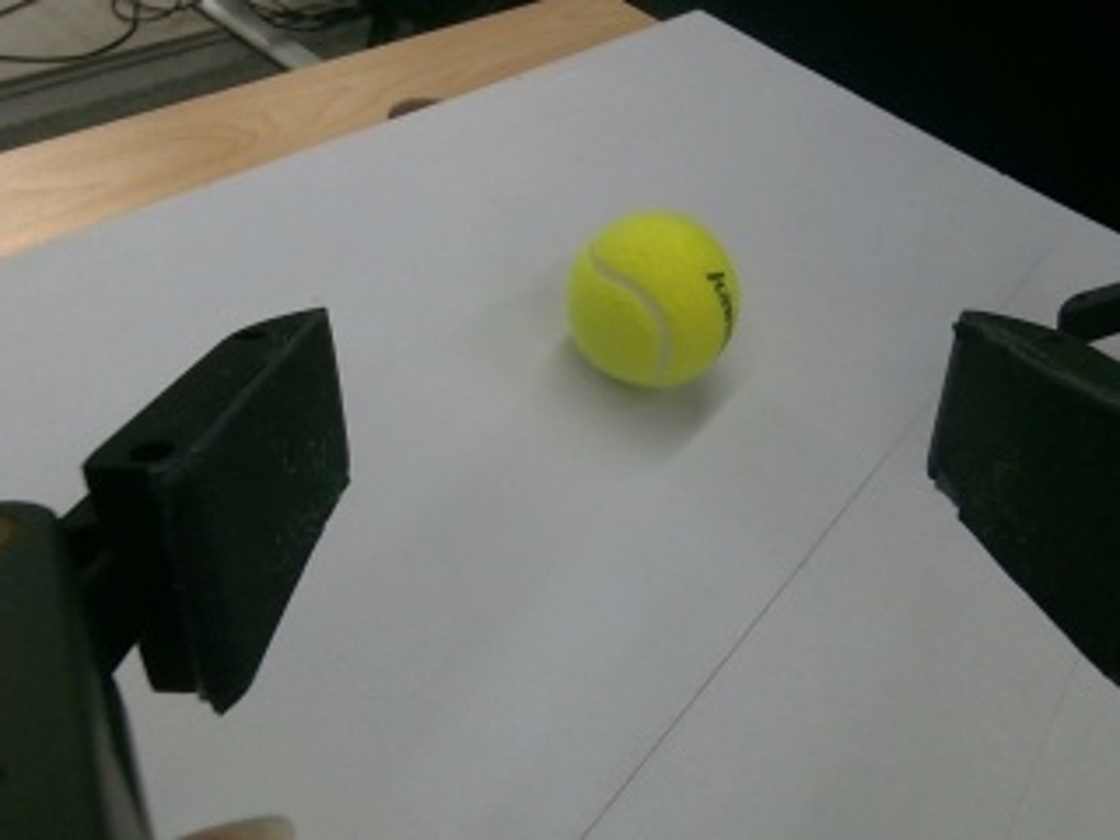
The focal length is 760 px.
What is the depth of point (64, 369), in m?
0.266
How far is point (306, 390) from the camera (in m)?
0.092
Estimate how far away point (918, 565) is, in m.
0.279
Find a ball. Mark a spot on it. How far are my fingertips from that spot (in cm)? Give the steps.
Where the fingertips would meet: pixel (624, 387), depth ≈ 10.8 cm
Ball: pixel (652, 295), depth ≈ 26.5 cm
Ahead = object depth - fingertip depth = 26.5 - 10.8 = 15.7 cm
Right of the fingertips ≈ 1.7 cm
Down from the fingertips ≈ -3.9 cm
Distance = sqrt(ahead^2 + right^2 + down^2) = sqrt(15.7^2 + 1.7^2 + (-3.9)^2) = 16.3 cm
